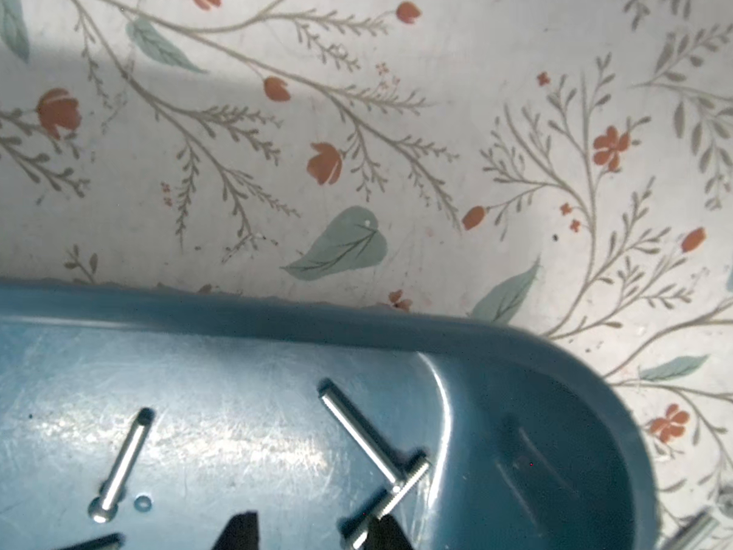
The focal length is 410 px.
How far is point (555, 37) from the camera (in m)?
0.131
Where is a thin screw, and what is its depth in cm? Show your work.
Pixel: (100, 511)
Edges: (96, 522), (153, 412)
Size in the image = √((153 − 96)² + (522 − 412)²) = 124 px
Physical size ≈ 4.1 cm
Distance = focal length × physical size ÷ size in the image = 410 × 4.1 ÷ 124 = 13.6 cm
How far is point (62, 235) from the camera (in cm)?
12.4
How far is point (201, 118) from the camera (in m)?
0.123
